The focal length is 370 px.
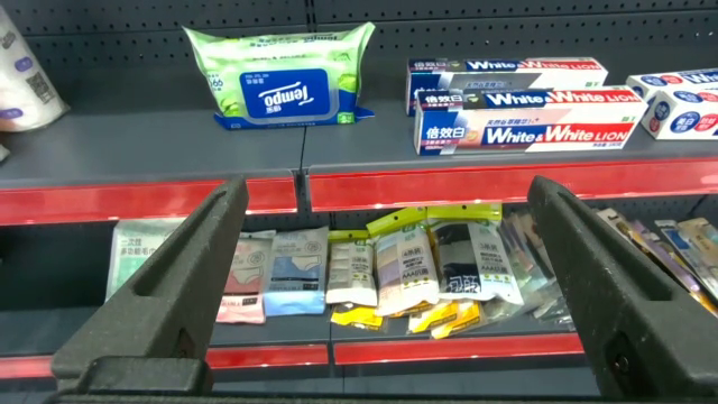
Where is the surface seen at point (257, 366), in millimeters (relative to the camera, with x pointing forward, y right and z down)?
(714, -194, 320)

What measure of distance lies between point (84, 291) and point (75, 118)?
48.8 cm

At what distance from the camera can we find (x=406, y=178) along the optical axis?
390mm

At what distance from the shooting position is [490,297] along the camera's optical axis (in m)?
0.658

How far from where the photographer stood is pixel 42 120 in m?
0.464

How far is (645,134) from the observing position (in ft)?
1.420

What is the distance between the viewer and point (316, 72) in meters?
0.403

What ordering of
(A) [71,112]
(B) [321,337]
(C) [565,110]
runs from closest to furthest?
(C) [565,110] < (A) [71,112] < (B) [321,337]

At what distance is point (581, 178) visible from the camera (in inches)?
16.08

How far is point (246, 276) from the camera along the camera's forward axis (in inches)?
29.62

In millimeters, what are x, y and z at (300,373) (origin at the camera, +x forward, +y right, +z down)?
(747, -116, 348)

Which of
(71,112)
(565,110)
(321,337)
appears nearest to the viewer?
(565,110)

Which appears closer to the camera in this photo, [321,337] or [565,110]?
[565,110]

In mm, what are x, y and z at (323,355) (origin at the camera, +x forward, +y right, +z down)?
(709, -64, 295)

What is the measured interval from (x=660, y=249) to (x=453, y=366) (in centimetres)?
51.2

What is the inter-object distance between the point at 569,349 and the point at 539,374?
3.72 inches

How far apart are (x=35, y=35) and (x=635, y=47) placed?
96.2 cm

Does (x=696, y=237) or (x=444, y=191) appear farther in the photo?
(x=696, y=237)

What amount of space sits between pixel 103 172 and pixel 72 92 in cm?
23.4

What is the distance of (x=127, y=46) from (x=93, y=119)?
0.172 metres

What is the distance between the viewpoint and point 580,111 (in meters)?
0.380

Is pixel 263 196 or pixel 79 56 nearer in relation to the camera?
pixel 263 196

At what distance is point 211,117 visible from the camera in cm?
47.7
